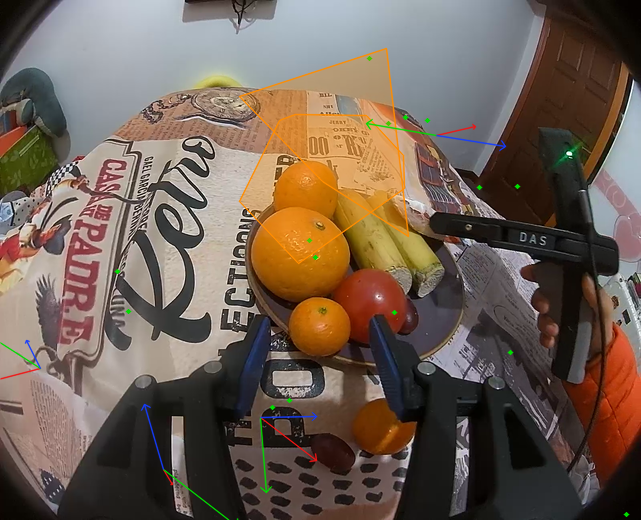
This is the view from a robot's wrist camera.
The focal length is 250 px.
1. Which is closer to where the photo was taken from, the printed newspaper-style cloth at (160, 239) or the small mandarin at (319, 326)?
Looks like the small mandarin.
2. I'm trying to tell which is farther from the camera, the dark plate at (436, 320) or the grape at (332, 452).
Probably the dark plate.
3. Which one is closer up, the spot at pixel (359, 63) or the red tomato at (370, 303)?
The red tomato at (370, 303) is nearer.
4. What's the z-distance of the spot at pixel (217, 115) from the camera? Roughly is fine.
Estimated at 325 mm.
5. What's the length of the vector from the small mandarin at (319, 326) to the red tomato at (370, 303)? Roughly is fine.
I'd say 36 mm.
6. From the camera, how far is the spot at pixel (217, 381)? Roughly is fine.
I'd say 70 mm.
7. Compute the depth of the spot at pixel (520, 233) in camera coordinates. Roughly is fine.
124 mm from the camera.
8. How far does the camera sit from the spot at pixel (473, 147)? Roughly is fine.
Looks like 1655 mm.
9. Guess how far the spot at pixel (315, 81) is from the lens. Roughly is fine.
About 1006 mm from the camera.
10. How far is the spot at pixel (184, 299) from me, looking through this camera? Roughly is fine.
It's roughly 159 mm from the lens.
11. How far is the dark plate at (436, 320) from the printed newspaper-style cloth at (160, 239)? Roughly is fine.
roughly 245 mm
